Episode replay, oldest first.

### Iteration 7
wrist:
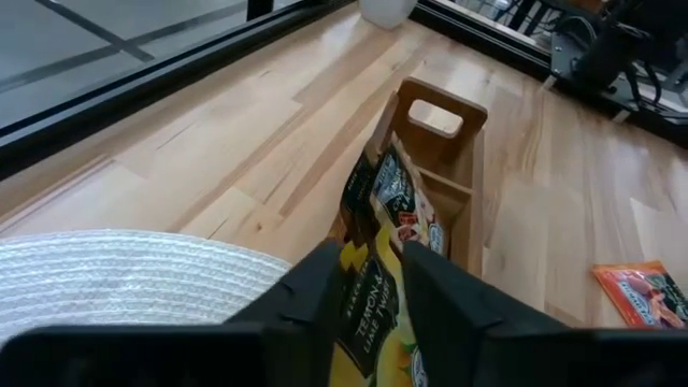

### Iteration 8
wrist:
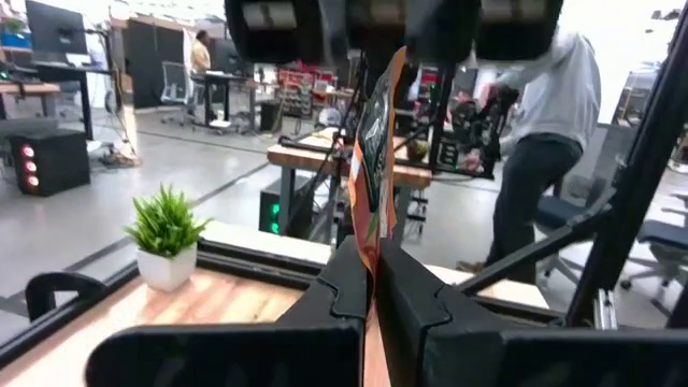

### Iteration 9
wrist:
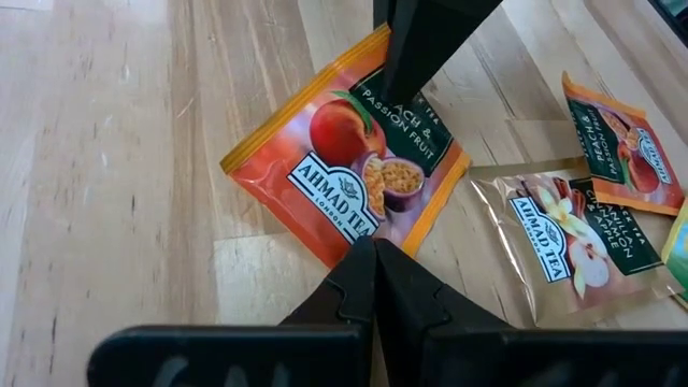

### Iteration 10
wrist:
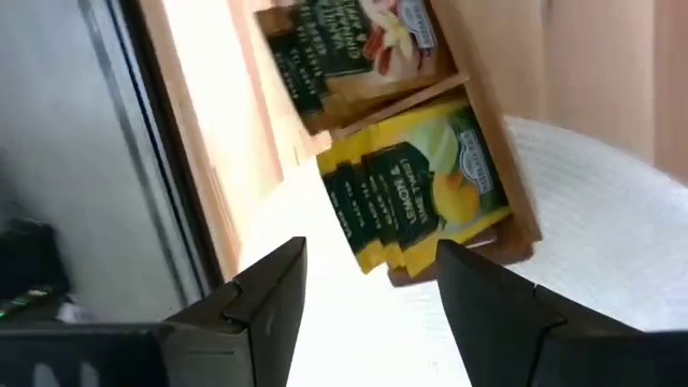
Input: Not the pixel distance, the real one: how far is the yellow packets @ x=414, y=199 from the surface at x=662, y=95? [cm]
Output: Roughly 12.5 centimeters
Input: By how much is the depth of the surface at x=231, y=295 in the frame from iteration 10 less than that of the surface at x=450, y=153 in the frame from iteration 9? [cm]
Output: 6.0 centimeters
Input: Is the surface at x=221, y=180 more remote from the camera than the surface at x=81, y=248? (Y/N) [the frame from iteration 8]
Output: Y
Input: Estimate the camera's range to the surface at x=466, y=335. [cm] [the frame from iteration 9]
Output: Roughly 4.6 centimeters
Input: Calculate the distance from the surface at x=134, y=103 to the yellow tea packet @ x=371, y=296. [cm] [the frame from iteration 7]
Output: Roughly 23.2 centimeters
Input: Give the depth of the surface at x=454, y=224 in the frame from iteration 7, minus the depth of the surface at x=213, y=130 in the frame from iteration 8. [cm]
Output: -518.1 centimeters
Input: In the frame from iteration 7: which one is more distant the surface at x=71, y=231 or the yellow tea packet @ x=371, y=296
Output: The surface at x=71, y=231
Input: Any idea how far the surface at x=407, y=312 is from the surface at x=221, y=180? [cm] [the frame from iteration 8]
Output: Roughly 389.1 centimeters
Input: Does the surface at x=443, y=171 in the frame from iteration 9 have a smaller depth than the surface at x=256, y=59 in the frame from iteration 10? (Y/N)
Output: Y
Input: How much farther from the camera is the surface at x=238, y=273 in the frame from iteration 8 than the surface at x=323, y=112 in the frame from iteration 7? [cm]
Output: 31.5 centimeters
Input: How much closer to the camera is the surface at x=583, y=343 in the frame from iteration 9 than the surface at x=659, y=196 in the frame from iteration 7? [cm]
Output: 34.1 centimeters
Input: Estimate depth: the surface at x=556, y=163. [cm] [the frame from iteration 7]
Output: Roughly 36.4 centimeters
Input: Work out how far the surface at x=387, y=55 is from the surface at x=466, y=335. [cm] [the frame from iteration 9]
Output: Roughly 10.0 centimeters
